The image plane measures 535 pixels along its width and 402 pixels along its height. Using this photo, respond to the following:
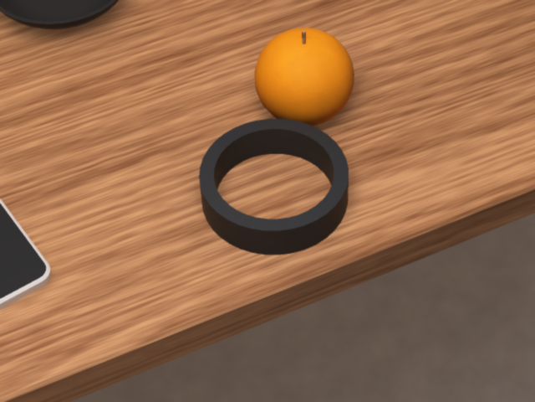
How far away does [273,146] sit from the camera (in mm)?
838

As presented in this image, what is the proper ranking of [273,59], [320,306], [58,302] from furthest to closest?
[320,306] → [273,59] → [58,302]

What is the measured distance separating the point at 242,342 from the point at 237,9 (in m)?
0.955

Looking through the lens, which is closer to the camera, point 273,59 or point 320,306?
point 273,59

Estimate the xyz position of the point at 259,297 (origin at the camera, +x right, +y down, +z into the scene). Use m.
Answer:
(-0.005, 0.059, 0.770)

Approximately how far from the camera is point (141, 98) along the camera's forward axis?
0.882 metres

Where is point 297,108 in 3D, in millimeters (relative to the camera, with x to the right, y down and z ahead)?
(19, -60, 823)

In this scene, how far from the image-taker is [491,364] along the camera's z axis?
5.880 feet

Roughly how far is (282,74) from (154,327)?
0.607 ft

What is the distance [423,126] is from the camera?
857 millimetres

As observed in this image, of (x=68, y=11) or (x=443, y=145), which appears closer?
(x=443, y=145)

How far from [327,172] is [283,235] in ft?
0.231

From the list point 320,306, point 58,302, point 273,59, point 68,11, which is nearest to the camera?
point 58,302

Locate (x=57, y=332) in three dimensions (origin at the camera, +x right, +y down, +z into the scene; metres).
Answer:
(-0.125, 0.078, 0.756)

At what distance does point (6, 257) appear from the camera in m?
0.783

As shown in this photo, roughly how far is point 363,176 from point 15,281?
233 millimetres

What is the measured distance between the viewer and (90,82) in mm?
894

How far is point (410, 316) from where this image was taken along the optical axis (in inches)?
72.84

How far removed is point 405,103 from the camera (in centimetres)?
87.1

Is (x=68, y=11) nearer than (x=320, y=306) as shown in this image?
Yes

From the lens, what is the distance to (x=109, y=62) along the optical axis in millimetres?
906

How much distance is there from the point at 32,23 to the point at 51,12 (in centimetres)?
3.9

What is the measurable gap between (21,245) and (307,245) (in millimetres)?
178
